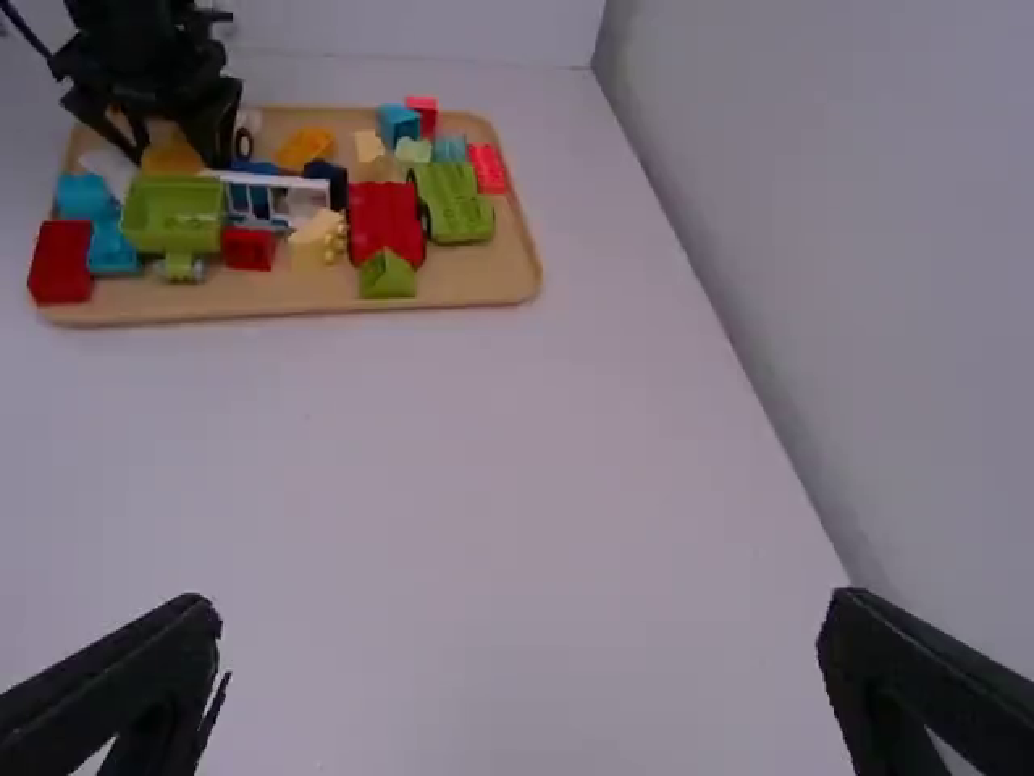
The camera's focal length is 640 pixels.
1. To get the red block at pixel (x=58, y=275) centred in the shot as soon as possible, should the camera turn left or right?
left
2. Scanning the photo from right to left, which object comes up first: the red block at pixel (x=58, y=275) or the car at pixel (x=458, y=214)?
the car
